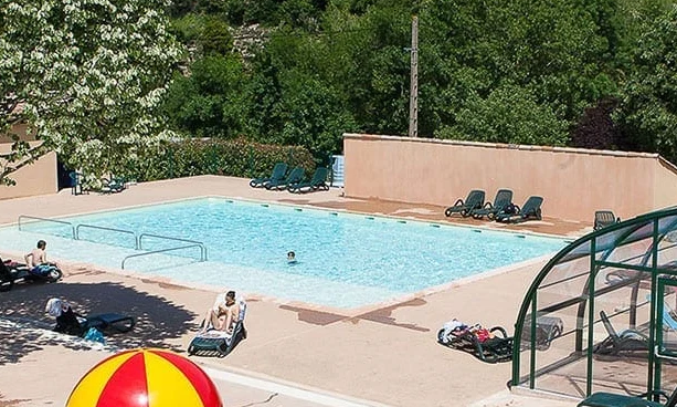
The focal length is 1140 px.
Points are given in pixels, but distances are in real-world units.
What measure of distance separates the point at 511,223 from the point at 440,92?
44.0ft

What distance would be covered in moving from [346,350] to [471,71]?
86.8 feet

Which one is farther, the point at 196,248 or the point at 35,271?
the point at 196,248

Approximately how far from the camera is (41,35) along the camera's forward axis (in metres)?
18.1

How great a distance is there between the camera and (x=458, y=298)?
23129 millimetres

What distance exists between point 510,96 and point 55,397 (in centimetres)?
2702

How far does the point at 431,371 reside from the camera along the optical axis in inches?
700

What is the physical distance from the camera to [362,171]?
3850 centimetres

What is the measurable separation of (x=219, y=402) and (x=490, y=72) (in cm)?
3596

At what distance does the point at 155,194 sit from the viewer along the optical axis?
39.1 meters

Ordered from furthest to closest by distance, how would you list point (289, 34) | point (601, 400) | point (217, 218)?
point (289, 34), point (217, 218), point (601, 400)

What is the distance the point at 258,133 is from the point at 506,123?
11074 mm

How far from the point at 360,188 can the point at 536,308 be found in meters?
22.3

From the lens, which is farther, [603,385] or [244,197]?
[244,197]

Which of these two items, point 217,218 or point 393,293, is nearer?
point 393,293

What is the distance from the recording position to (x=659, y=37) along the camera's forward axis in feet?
123

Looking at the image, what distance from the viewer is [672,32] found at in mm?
36950

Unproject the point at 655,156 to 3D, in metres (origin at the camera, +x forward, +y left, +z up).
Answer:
(31.41, -8.85, 1.31)

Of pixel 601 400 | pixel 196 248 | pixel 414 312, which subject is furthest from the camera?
pixel 196 248

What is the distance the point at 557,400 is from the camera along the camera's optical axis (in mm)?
16155

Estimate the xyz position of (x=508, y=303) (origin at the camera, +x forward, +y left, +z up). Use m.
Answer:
(22.44, -3.39, -1.99)

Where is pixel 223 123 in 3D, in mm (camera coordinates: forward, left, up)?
(48281, 4771, 3330)

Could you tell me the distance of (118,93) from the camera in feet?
60.5
